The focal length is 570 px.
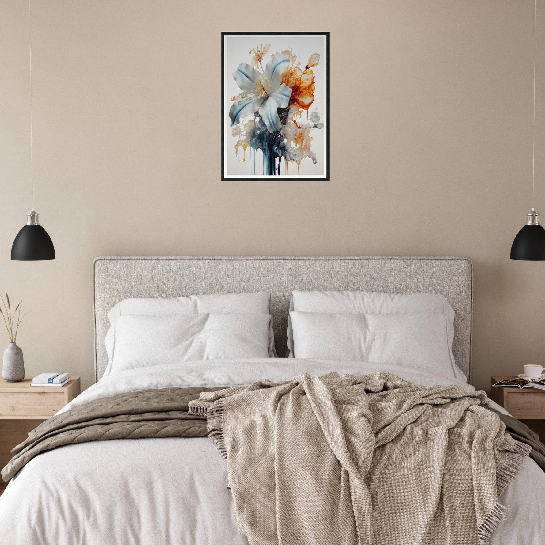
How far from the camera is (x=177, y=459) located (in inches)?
72.0

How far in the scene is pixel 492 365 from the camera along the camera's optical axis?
355cm

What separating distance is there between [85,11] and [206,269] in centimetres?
174

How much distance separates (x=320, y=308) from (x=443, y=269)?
804mm

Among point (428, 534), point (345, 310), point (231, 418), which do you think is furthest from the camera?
point (345, 310)

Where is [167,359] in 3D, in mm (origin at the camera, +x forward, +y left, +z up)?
(2921, 534, -443)

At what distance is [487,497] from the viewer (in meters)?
1.65

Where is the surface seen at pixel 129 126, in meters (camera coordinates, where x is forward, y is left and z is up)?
(3.49, 0.88, 0.90)

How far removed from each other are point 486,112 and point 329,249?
4.20 feet

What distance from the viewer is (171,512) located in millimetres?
1693

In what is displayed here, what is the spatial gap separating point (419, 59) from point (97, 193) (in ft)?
7.05

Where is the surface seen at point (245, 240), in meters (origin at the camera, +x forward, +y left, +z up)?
(3.53, 0.17, 0.20)

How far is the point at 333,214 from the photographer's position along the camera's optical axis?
3524mm

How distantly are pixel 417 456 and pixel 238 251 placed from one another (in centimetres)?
200

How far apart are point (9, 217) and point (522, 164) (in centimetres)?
318

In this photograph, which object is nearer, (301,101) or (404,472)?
(404,472)

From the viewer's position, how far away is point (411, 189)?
3504 mm

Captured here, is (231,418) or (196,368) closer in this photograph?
(231,418)

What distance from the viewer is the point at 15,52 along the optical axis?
3.48 m

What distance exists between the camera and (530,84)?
136 inches

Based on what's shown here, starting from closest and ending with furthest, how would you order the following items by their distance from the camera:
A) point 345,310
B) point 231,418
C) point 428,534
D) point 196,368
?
point 428,534
point 231,418
point 196,368
point 345,310

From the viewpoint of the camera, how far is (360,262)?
340 centimetres

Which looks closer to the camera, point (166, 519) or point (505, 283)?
point (166, 519)
